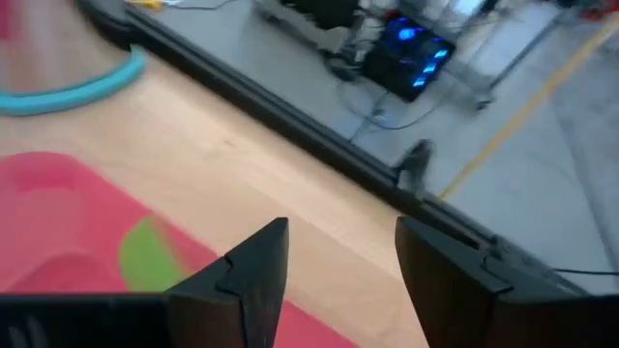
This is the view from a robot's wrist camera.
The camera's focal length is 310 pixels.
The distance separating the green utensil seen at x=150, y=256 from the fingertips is five inches.
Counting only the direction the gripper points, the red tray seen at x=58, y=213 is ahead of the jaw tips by two inches.
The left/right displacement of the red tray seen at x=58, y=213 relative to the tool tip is six inches left.
